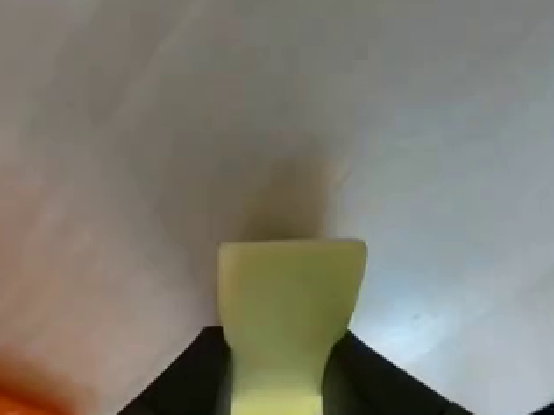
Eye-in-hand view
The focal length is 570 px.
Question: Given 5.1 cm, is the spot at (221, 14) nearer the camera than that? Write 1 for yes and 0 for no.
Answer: 0

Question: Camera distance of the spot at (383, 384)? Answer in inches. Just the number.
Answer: 3.2

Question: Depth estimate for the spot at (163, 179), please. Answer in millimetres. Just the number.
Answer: 99

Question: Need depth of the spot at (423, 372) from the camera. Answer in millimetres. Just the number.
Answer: 140

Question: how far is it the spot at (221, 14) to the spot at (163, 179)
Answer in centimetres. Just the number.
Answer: 3.0

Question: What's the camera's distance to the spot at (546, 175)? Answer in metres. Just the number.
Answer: 0.108

